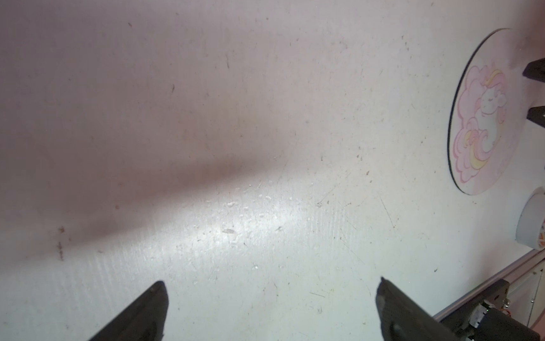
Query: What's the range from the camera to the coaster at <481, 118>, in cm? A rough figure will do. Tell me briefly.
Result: Seen from the camera, the coaster at <481, 118> lies at a depth of 25 cm.
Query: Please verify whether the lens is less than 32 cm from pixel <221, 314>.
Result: yes
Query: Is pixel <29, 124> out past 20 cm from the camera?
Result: no
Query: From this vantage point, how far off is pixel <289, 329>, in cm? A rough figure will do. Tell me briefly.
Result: In camera coordinates, pixel <289, 329> has a depth of 19 cm.
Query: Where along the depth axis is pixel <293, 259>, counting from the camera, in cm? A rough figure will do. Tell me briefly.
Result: The range from the camera to pixel <293, 259> is 17 cm.
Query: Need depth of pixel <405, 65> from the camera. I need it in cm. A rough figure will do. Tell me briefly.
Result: Measured from the camera, pixel <405, 65> is 19 cm away.
